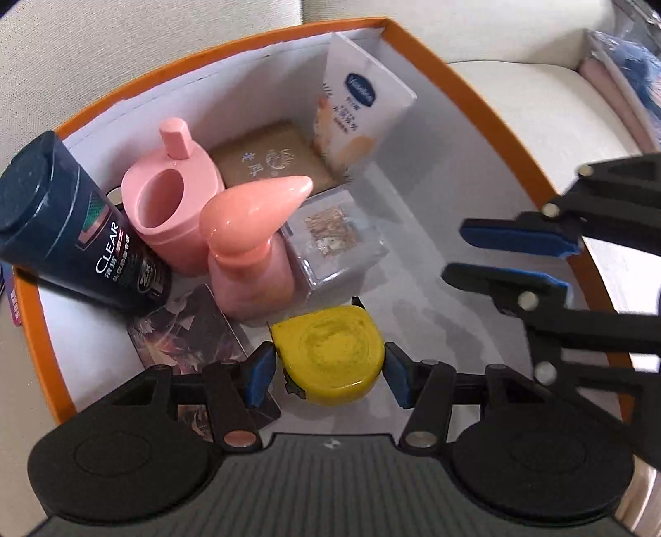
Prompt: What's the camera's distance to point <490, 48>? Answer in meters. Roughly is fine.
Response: 0.31

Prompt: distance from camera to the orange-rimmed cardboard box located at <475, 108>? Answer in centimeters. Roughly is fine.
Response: 13

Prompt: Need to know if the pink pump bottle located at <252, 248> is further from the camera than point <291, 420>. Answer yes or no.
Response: No.

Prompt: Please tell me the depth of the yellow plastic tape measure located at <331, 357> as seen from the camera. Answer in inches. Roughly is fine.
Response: 5

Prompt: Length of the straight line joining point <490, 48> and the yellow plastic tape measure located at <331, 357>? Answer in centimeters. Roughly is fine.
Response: 47

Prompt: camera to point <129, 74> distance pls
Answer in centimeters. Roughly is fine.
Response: 18

